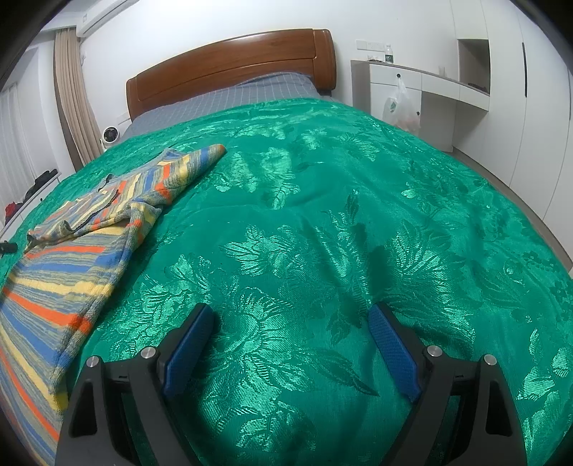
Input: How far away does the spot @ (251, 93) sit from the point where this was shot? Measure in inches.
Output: 42.9
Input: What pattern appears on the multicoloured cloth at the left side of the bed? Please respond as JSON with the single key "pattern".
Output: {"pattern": "stripes"}
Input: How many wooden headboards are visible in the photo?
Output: One headboard.
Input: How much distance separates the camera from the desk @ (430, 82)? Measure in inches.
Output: 37.0
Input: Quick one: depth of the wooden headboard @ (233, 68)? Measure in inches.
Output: 47.1
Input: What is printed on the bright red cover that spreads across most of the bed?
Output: The cover is green, with a leafy print.
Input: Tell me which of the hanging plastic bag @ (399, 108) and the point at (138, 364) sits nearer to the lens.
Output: point at (138, 364)
